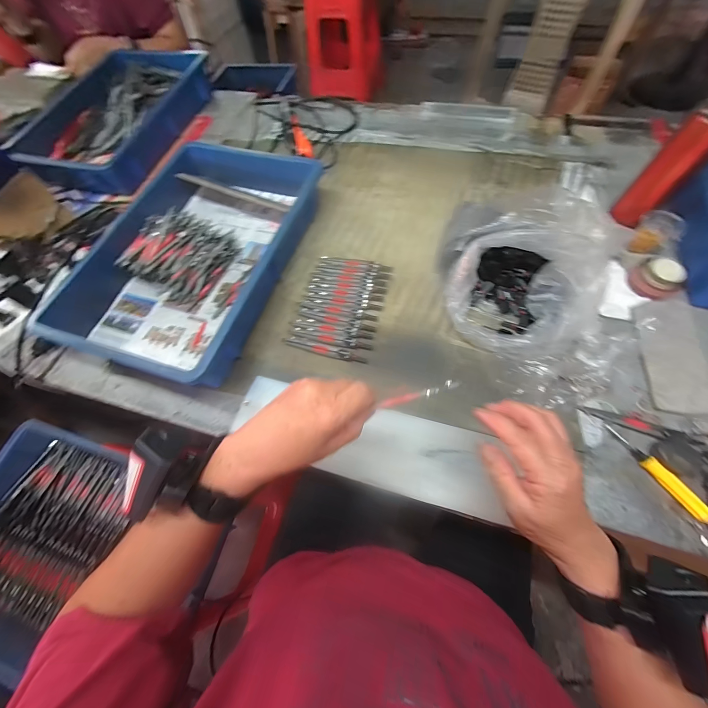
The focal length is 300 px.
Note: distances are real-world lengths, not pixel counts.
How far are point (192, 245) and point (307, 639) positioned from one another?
1.730 ft

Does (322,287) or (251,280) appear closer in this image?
(251,280)

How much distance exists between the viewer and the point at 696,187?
43.8cm

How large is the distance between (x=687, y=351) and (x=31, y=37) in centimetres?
168.2

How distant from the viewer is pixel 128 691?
188mm

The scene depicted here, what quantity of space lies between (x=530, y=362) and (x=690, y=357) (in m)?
0.226

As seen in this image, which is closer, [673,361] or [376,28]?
[673,361]

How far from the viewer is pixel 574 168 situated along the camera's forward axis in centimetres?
56.9

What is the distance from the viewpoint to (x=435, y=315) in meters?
0.456

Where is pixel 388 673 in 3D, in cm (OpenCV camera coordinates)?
(2.3, 21.4, 20.1)

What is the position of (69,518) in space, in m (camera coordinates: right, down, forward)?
(-0.474, 0.274, 0.500)

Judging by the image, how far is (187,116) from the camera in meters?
0.727

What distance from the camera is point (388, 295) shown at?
47.9cm

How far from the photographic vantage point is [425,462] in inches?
14.40

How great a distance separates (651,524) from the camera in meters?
0.323

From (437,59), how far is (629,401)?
8.187ft

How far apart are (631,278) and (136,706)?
694 millimetres

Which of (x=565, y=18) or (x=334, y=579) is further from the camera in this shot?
(x=565, y=18)

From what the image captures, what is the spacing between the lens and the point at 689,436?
35.4cm

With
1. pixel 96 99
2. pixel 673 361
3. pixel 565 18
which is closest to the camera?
pixel 673 361

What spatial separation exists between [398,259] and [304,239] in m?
0.175

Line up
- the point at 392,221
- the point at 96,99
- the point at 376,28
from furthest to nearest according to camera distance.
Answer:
the point at 376,28
the point at 96,99
the point at 392,221

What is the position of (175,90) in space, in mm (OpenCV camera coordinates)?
(-390, -574, 654)
